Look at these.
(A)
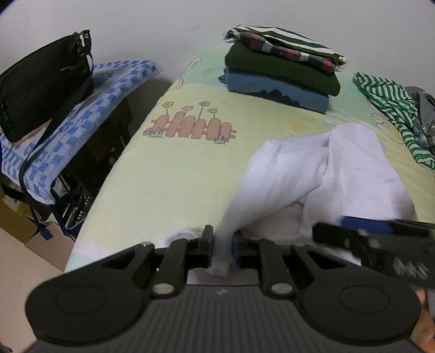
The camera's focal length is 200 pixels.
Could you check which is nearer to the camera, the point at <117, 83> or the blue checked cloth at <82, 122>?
blue checked cloth at <82, 122>

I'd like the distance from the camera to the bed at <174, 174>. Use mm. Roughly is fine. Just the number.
236

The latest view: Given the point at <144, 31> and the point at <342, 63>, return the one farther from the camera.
point at <144, 31>

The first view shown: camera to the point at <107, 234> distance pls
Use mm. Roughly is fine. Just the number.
184

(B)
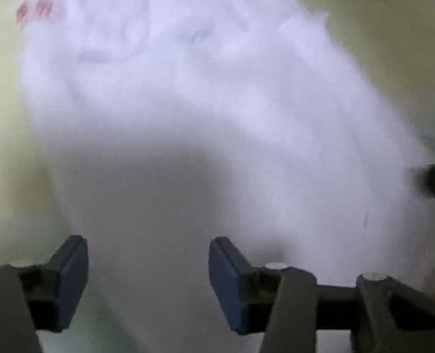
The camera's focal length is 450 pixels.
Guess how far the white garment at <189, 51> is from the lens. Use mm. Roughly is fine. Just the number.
243

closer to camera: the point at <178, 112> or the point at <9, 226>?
point at <9, 226>

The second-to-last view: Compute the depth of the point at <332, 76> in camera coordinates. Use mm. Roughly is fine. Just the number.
278

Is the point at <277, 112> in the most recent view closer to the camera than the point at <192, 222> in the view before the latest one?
No

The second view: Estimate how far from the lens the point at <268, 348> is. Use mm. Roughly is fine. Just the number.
72

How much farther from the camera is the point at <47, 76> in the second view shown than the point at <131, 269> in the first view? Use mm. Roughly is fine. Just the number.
149

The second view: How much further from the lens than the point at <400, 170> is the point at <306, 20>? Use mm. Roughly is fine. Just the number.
46

